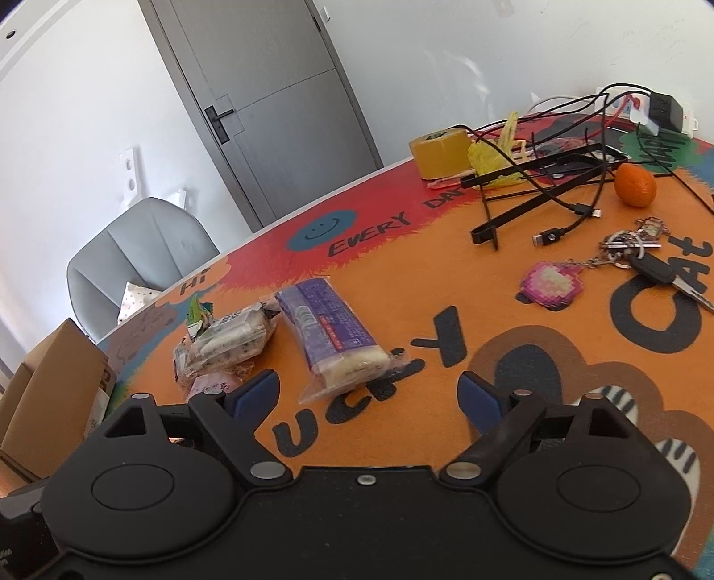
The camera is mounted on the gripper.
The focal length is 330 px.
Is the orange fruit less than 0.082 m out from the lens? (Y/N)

N

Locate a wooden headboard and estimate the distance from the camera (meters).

No wooden headboard in view

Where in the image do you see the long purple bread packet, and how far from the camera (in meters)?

column 335, row 335, 0.196 m

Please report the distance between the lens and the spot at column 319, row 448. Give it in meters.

Roughly 0.171 m

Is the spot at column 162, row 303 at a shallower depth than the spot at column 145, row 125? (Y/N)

Y

